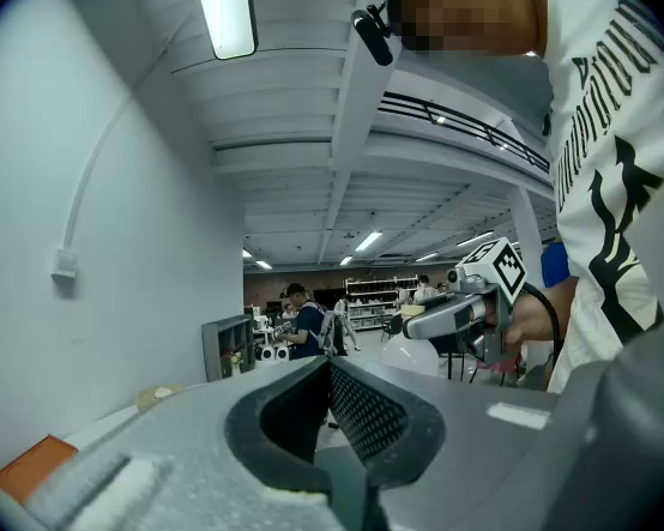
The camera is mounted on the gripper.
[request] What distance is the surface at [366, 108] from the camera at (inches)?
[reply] About 39.6 inches.
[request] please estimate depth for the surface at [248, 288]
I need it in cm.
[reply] About 501.4 centimetres.
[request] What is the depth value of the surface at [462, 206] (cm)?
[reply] About 312.1 centimetres.
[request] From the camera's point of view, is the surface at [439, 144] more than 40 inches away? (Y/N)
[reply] Y.
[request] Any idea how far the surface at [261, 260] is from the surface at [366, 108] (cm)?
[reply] About 434.9 centimetres.
